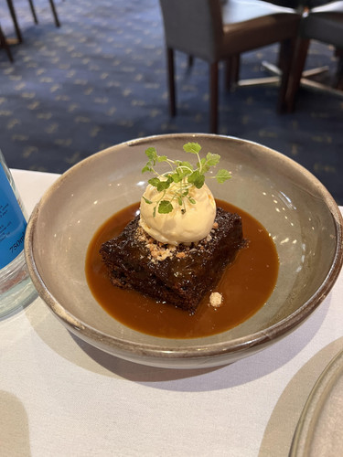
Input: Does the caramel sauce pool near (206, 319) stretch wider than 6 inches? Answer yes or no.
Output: No
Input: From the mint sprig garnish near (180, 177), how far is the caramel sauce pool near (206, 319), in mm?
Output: The Euclidean distance from the mint sprig garnish near (180, 177) to the caramel sauce pool near (206, 319) measures 94 millimeters.
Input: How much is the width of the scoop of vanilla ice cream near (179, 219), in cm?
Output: The scoop of vanilla ice cream near (179, 219) measures 5.1 centimeters across.
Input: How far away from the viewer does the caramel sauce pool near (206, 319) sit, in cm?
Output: Relative to the camera, the caramel sauce pool near (206, 319) sits at a depth of 36.2 centimeters.
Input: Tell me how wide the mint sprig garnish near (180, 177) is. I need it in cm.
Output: The width across the mint sprig garnish near (180, 177) works out to 4.7 centimeters.
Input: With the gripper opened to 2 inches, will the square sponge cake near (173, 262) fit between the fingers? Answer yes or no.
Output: No
